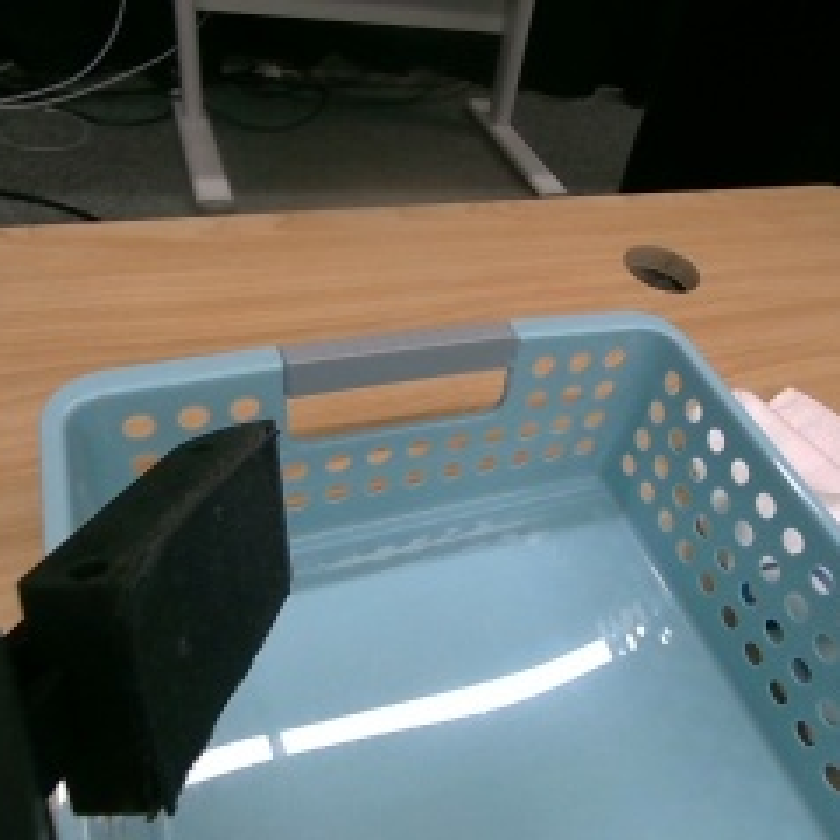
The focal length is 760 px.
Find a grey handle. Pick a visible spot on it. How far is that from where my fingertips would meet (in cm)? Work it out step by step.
Where the fingertips would meet: pixel (573, 471), depth ≈ 11.4 cm
Grey handle: pixel (400, 362), depth ≈ 24.9 cm
Forward = object depth − fingertip depth = 24.9 − 11.4 = 13.5 cm
Right of the fingertips ≈ -4.5 cm
Down from the fingertips ≈ -2.7 cm
Straight-line distance = √(forward² + right² + down²) = √(13.5² + (-4.5)² + (-2.7)²) = 14.5 cm
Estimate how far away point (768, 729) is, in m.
0.263
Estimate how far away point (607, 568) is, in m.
0.304
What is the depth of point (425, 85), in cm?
204.5
